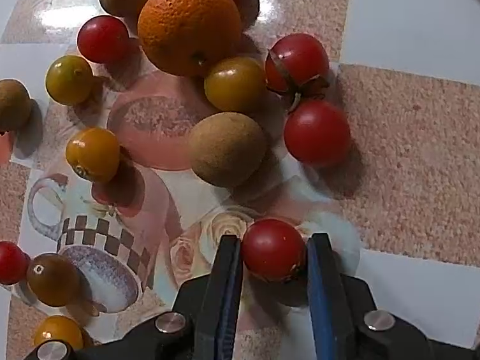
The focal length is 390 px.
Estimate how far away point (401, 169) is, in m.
0.128
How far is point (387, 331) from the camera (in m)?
0.074
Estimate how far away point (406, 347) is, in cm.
6.8
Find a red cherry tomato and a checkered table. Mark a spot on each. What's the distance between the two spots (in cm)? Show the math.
Red cherry tomato: pixel (273, 248), depth ≈ 11.4 cm
Checkered table: pixel (441, 161), depth ≈ 12.5 cm
Gap across the image ≈ 6.3 cm
Depth gap = 12.5 − 11.4 = 1.1 cm
Straight-line distance = √(gap across the image² + depth gap²) = √(6.3² + 1.1²) = 6.4 cm
